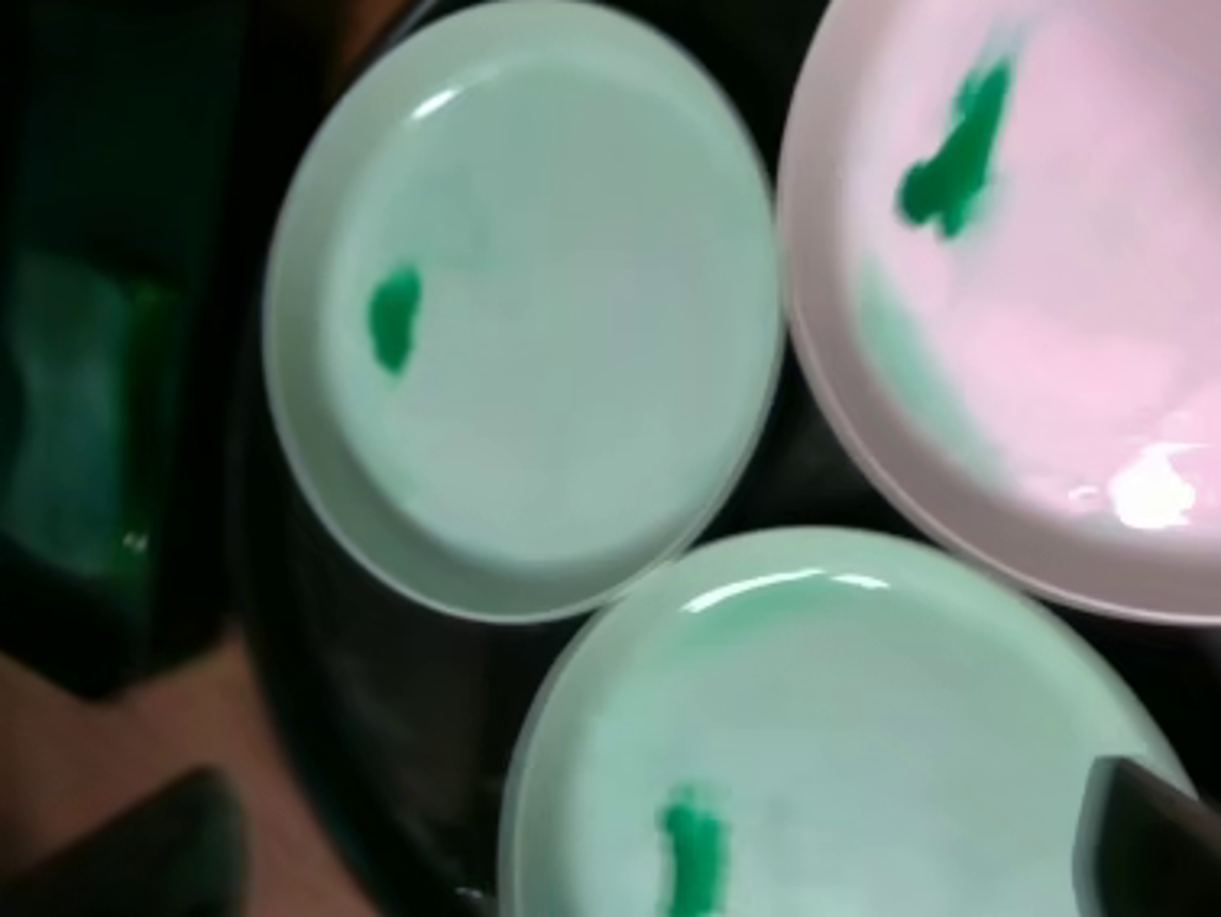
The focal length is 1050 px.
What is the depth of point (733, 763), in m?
0.291
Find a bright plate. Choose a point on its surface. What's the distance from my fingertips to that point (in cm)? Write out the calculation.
Where the fingertips would meet: pixel (642, 851), depth ~ 9.5 cm
Bright plate: pixel (529, 296), depth ~ 32.9 cm
Ahead = object depth - fingertip depth = 32.9 - 9.5 = 23.4 cm
Right of the fingertips ~ -3.6 cm
Down from the fingertips ~ -8.8 cm
Distance = sqrt(ahead**2 + right**2 + down**2) = sqrt(23.4**2 + (-3.6)**2 + (-8.8)**2) = 25.3 cm
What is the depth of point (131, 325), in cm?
40.4
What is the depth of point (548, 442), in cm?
32.7
